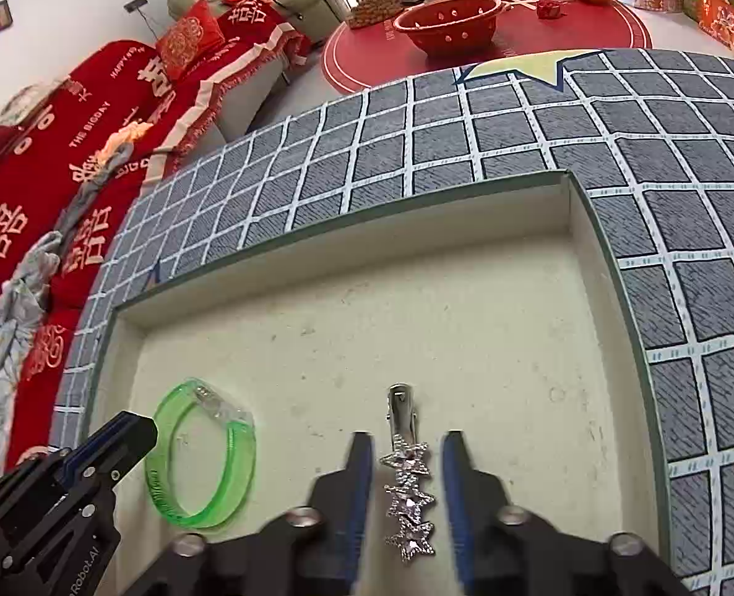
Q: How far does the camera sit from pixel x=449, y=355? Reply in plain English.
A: Its depth is about 0.144 metres.
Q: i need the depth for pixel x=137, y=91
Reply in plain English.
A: About 1.460 metres.
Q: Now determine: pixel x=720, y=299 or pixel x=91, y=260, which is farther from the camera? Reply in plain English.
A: It would be pixel x=91, y=260.
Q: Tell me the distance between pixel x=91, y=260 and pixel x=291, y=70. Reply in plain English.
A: Straight line: 1.646 metres.
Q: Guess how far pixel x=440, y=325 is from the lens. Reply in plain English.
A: It's roughly 0.152 metres from the lens.
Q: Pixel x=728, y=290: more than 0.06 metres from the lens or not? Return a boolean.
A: true
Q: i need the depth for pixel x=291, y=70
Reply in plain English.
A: Depth: 1.889 metres.
